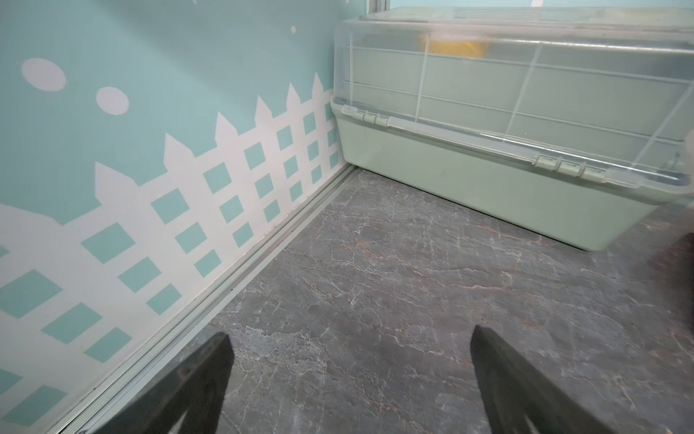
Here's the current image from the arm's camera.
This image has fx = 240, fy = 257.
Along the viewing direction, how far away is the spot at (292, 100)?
The camera is separated from the spot at (292, 100) by 37.3 cm.
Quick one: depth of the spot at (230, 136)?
The depth of the spot at (230, 136) is 30.6 cm.
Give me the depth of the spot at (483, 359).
The spot at (483, 359) has a depth from the camera of 8.8 cm.
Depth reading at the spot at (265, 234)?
The photo places the spot at (265, 234) at a depth of 38.8 cm.
